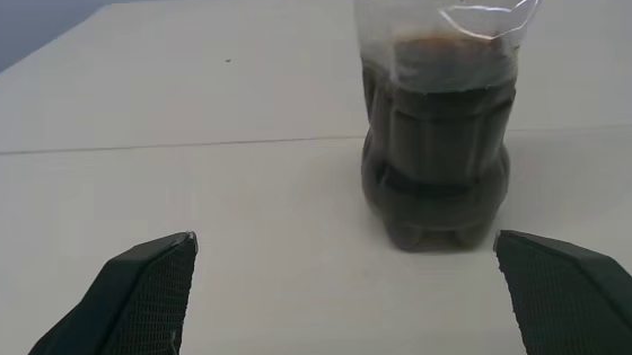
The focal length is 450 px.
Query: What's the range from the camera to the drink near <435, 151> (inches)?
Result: Estimated at 6.8 inches.
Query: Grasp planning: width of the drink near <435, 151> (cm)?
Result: 5.6 centimetres wide.
